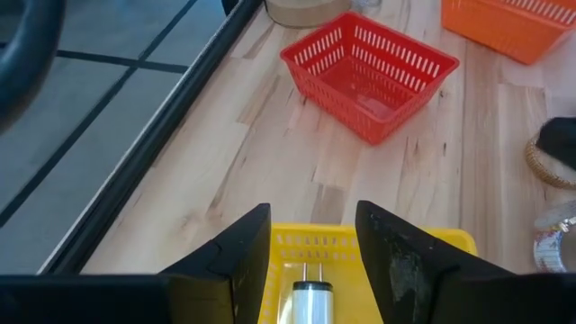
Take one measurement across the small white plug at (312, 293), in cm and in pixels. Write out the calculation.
Actual size ≈ 2.9 cm
Edge pixels: (292, 293), (332, 293)
Apparent size = 332 - 292 = 40 px
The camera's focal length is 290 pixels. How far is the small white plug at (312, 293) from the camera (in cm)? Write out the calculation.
Distance from the camera = focal length · actual size / apparent size = 290 · 2.9 / 40 = 21.0 cm
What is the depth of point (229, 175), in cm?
31.7
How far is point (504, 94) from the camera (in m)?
0.321
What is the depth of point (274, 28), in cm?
46.0
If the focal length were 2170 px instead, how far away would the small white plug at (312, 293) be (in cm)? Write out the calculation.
Distance from the camera = focal length · actual size / apparent size = 2170 · 2.9 / 40 = 157.3 cm
